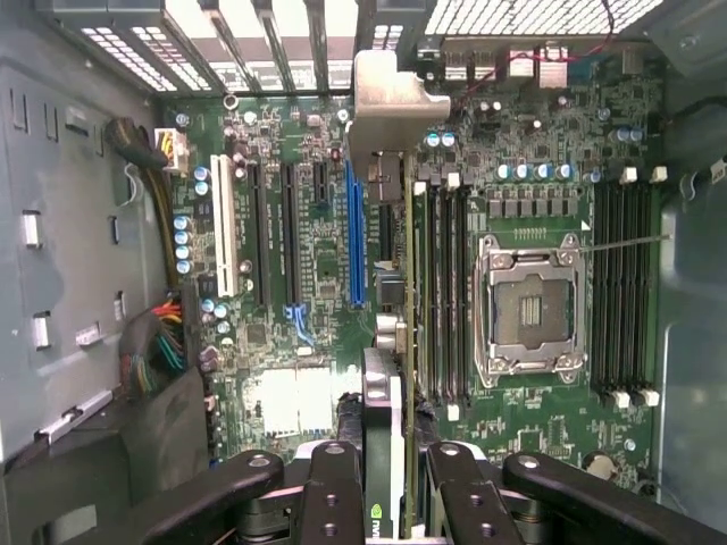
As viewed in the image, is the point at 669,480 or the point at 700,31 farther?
the point at 669,480

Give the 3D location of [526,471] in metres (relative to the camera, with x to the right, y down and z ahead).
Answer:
(0.035, 0.042, 0.096)

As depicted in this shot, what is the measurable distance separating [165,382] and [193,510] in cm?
17.5

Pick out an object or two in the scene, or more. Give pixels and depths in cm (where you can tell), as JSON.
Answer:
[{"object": "motherboard", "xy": [297, 285], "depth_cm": 28.8}, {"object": "processor socket", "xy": [533, 308], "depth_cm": 29.8}, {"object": "gpu", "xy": [389, 342]}]

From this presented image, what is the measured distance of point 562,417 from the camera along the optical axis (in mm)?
309

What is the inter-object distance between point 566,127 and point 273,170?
192 millimetres

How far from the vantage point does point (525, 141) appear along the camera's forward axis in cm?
28.9

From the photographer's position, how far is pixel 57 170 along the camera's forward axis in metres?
0.181

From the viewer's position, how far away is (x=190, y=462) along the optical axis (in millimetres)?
246

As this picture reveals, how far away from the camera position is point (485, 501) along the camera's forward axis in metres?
0.083

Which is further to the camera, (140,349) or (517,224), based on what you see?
(517,224)

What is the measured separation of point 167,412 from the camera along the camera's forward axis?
0.218m

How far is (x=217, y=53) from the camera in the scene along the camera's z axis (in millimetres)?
216

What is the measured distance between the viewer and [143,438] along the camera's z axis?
7.61 inches

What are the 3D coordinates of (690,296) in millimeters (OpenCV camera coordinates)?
(208, 12, 281)

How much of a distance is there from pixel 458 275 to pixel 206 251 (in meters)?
0.163

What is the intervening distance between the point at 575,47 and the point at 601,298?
0.159 metres

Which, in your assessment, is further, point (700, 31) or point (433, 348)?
point (433, 348)
